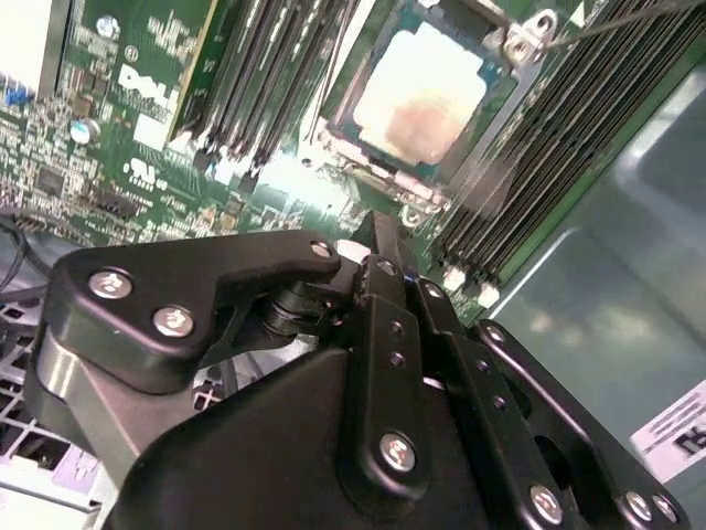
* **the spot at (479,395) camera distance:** 8.4 cm
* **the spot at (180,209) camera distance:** 21.3 cm
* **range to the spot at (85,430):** 6.9 cm
